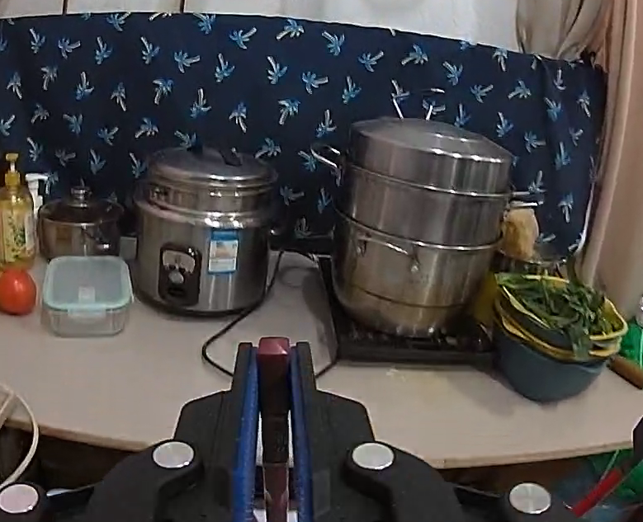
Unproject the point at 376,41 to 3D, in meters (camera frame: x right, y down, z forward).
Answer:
(0.121, -0.448, 0.973)

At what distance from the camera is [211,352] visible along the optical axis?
0.778 m

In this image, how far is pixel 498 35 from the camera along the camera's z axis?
43.85 inches

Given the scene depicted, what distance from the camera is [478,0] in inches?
42.37

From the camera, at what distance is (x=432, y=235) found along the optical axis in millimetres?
740

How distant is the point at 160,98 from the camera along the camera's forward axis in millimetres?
980

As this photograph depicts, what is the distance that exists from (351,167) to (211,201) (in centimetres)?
22.9

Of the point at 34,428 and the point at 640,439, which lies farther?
the point at 34,428

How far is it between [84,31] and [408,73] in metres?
0.693

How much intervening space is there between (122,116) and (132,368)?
1.884ft

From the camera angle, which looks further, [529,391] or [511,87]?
[511,87]

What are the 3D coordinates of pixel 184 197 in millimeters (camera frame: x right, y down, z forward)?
(-218, -101, 784)

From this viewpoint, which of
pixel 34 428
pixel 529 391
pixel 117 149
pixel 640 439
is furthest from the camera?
pixel 117 149

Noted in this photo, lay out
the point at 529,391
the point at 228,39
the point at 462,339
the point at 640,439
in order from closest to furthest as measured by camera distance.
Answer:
1. the point at 640,439
2. the point at 529,391
3. the point at 462,339
4. the point at 228,39

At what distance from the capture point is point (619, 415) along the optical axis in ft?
2.440

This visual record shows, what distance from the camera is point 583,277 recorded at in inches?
42.83

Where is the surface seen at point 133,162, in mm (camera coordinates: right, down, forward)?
(-411, -215, 1044)

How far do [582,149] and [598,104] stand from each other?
126mm

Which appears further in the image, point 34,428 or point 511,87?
point 511,87

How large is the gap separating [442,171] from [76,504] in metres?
0.689

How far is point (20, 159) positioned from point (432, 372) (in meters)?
0.988

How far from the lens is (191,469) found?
0.077 m

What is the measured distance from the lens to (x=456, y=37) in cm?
110.4
